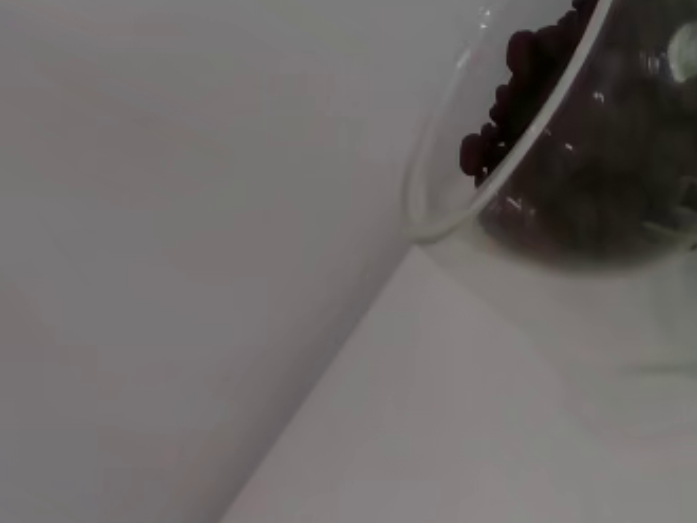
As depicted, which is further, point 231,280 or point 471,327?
point 231,280

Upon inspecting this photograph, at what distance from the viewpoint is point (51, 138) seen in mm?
550

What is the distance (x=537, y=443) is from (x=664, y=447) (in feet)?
0.205

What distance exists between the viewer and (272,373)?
23.96 inches

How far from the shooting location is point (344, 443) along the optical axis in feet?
1.761

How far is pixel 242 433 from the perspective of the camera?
62.3 cm

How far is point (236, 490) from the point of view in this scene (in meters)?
0.636

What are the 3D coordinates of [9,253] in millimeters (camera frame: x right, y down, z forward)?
(-153, -4, 573)

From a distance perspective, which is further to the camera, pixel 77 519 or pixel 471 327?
pixel 77 519

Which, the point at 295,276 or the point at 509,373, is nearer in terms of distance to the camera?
the point at 509,373

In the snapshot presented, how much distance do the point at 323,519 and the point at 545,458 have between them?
161 millimetres

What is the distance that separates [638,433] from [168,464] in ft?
1.094

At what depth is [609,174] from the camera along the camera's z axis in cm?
27.1

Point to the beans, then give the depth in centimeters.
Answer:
(520, 94), 31.8 centimeters

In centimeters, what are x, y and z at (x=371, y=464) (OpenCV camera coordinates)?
(0.9, 7.8, 49.9)

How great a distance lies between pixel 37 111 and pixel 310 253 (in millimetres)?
138

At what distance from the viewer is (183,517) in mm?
644

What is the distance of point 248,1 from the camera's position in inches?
20.83
